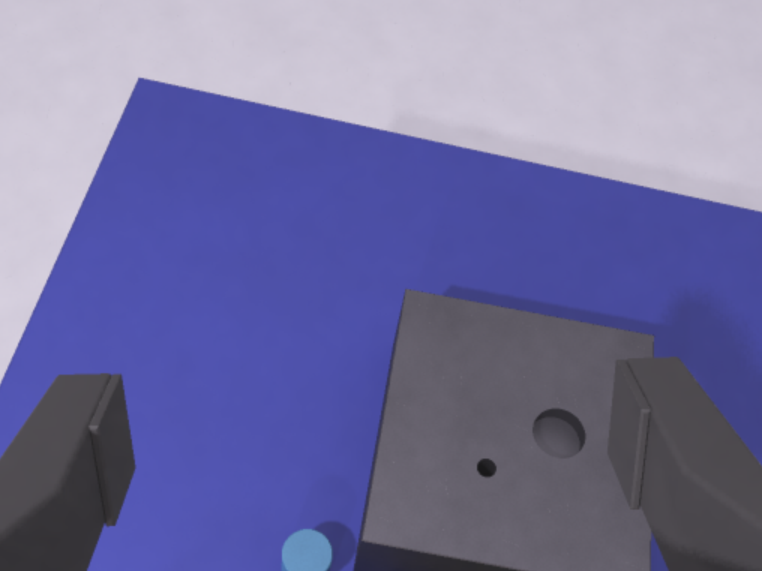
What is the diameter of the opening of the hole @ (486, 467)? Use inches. approximately 0.4 inches
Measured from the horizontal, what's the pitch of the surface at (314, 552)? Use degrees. approximately 0 deg
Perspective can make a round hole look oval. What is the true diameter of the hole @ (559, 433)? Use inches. approximately 1.0 inches
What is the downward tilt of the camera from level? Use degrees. approximately 58 deg
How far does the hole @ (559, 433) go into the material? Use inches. approximately 0.4 inches
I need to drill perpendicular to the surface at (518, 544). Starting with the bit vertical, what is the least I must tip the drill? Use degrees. approximately 0 deg
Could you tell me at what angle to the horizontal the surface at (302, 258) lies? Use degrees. approximately 0 deg
